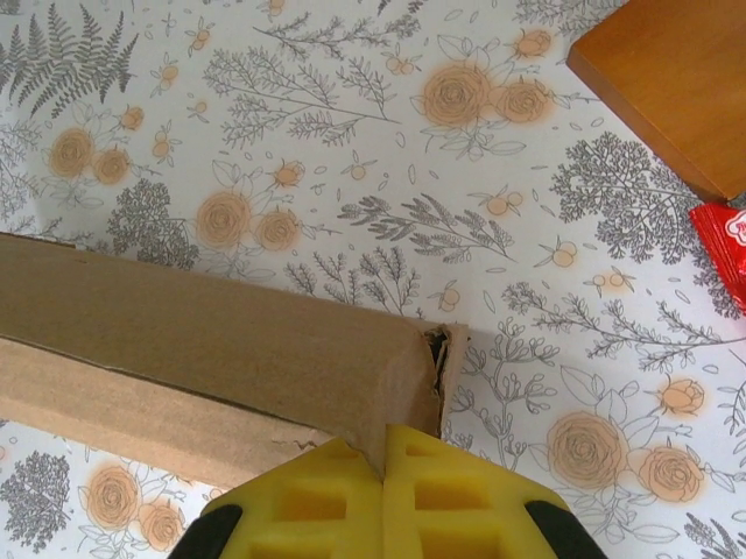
the red packet lateral position vs fingertips: Right: 17.4 cm.
claw alignment to the box at (664, 63): Right: 15.7 cm; up: 7.5 cm.
the box at (664, 63) offset from fingertips along pointing direction: 20.0 cm.
approach-axis distance from the gripper tips to the red packet: 14.9 cm.
